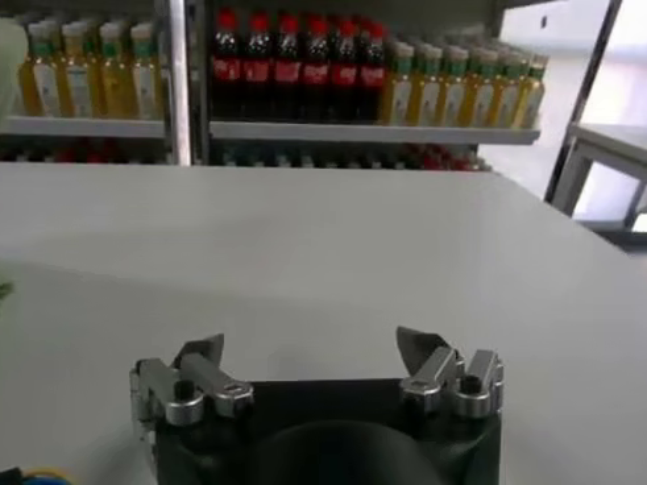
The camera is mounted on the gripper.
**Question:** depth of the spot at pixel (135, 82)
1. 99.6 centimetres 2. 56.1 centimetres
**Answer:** 1.

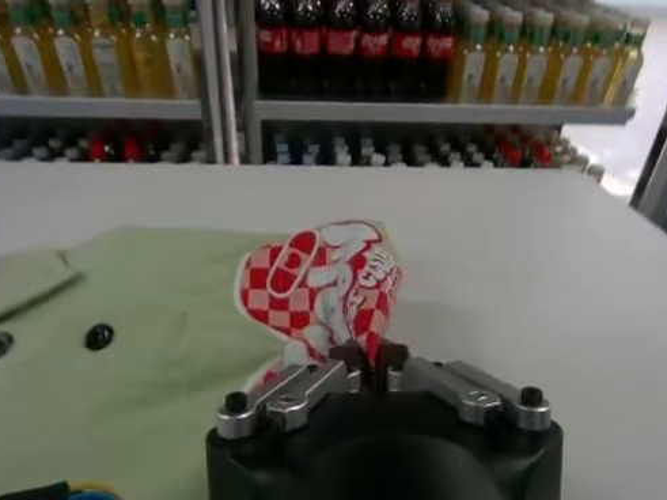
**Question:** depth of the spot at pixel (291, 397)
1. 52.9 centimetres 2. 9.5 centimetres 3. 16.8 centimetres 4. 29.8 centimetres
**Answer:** 3.

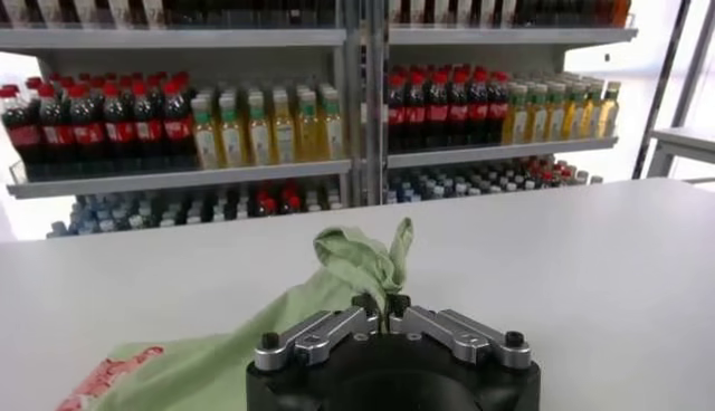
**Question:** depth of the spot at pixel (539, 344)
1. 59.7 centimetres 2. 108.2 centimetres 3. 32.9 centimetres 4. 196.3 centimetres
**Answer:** 3.

